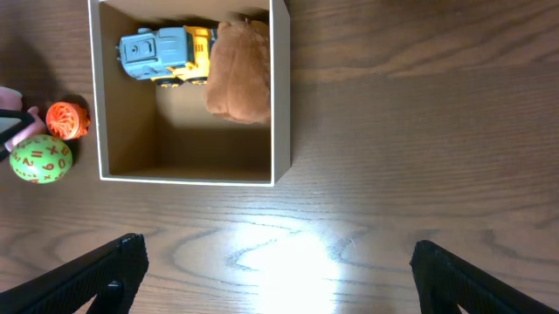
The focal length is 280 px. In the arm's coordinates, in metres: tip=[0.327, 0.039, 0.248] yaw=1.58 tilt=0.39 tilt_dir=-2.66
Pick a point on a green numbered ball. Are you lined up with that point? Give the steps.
Green numbered ball: at (41, 160)
Where the gripper would land: (317, 167)
Offset right in the image ≈ -0.353 m
Offset up in the image ≈ 0.006 m
Image right, in the arm's axes = (cos(yaw), sin(yaw)) = (cos(1.58), sin(1.58)) = (-0.009, 1.000)
Image up, in the arm's axes = (-sin(yaw), cos(yaw)) = (-1.000, -0.009)
Move = offset right × image right + offset up × image up = -0.353 × (-0.009, 1.000) + 0.006 × (-1.000, -0.009) = (-0.003, -0.353) m
Target = tip + move = (0.327, 0.039) + (-0.003, -0.353) = (0.324, -0.314) m
Length of the move = √((-0.003)² + (-0.353)²) = 0.353 m
Lined up (within 0.02 m)? 0.353 ≥ 0.02, so no
